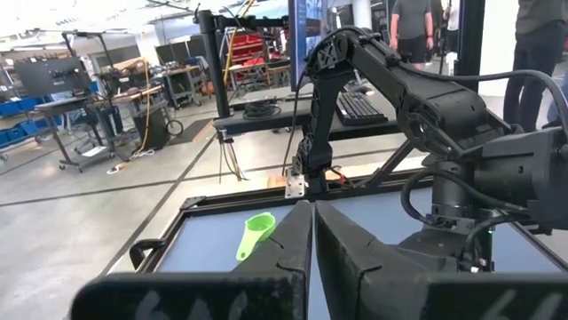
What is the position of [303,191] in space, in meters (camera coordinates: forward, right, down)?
(0.763, 0.046, 0.076)

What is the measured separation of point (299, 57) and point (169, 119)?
4.544m

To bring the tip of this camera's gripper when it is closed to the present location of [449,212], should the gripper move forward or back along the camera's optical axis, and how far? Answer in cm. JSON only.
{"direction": "forward", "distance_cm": 18.1}

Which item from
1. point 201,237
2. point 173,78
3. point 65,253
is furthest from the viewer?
point 173,78

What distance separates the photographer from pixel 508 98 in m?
2.712

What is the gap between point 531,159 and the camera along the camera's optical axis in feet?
0.734

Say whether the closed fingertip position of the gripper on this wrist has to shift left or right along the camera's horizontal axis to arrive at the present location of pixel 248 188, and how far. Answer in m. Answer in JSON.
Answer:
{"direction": "left", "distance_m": 0.121}

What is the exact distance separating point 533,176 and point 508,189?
0.024 meters

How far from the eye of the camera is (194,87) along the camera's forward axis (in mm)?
5789

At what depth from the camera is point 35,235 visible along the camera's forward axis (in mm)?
2654

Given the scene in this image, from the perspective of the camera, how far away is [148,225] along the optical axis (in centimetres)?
249.2

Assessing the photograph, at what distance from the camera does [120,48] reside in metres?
4.829

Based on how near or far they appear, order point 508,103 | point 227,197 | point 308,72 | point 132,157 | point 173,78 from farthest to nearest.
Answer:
1. point 173,78
2. point 132,157
3. point 508,103
4. point 227,197
5. point 308,72

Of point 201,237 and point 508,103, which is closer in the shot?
point 201,237

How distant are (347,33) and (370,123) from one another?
2.219 feet

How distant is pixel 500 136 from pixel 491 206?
74mm

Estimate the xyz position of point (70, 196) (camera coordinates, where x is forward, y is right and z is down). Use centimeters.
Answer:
(335.4, -255.0, 39.2)

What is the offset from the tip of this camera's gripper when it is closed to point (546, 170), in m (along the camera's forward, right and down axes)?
(0.104, 0.185, -0.013)

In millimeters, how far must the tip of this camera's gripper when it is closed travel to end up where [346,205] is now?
619

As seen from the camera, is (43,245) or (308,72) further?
(43,245)

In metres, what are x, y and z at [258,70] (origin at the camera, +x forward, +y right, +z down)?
(4.977, -0.483, -1.595)

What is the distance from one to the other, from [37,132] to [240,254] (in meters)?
6.100

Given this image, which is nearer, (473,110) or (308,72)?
(473,110)

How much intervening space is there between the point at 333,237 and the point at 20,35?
617.4cm

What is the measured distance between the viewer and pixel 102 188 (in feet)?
11.132

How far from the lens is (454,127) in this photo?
28.8cm

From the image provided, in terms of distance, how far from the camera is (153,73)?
5.101 m
